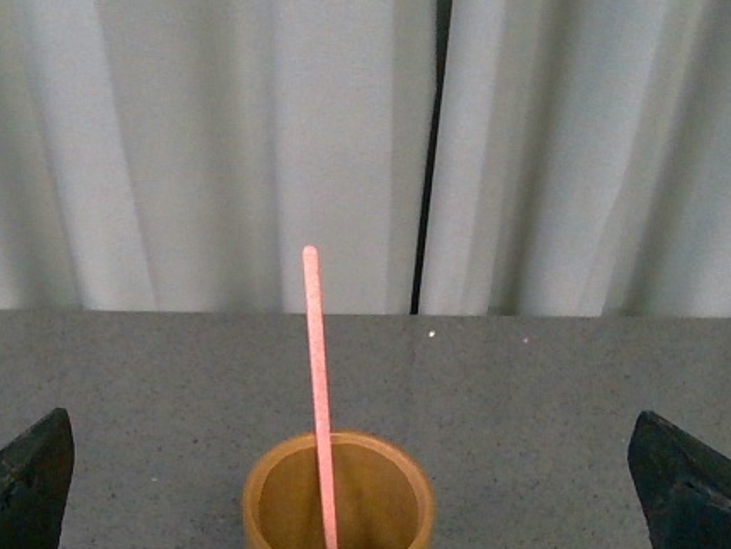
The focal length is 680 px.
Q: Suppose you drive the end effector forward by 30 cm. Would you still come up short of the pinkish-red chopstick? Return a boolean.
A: false
